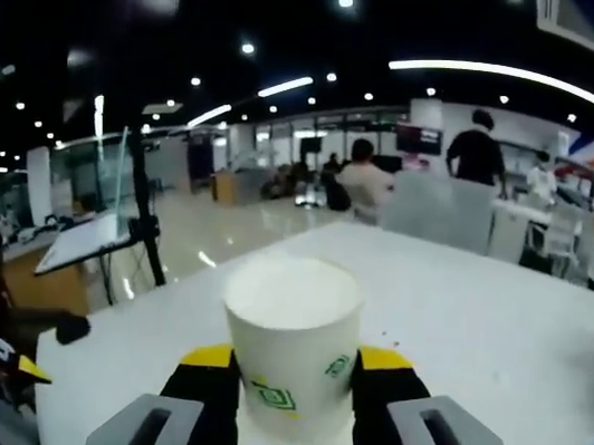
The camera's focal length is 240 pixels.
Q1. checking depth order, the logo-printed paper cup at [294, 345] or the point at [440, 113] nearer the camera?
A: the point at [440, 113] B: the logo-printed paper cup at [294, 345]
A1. B

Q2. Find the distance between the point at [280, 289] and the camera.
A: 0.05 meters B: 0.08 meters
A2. B

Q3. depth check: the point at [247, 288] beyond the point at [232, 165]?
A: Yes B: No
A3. B

